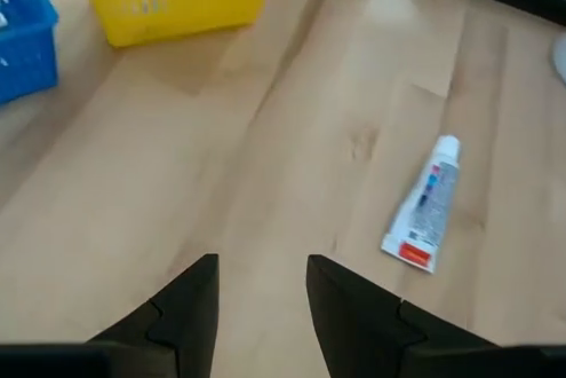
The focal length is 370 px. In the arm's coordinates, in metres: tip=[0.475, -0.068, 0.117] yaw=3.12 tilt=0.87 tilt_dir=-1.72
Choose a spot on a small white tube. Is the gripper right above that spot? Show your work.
Small white tube: pixel (413, 239)
Where the gripper would land: (220, 343)
Error right in the image ≈ 0.126 m
Error up in the image ≈ 0.066 m
Image right, in the arm's axes = (cos(yaw), sin(yaw)) = (cos(3.12), sin(3.12)) = (-1.000, 0.022)
Image up, in the arm's axes = (-sin(yaw), cos(yaw)) = (-0.022, -1.000)
Move = error right · image right + error up · image up = 0.126 · (-1.000, 0.022) + 0.066 · (-0.022, -1.000) = (-0.127, -0.063) m
Target = tip + move = (0.475, -0.068) + (-0.127, -0.063) = (0.348, -0.131) m
Distance to move = √((-0.127)² + (-0.063)²) = 0.142 m
Lined up (within 0.02 m)? 0.142 ≥ 0.02, so no
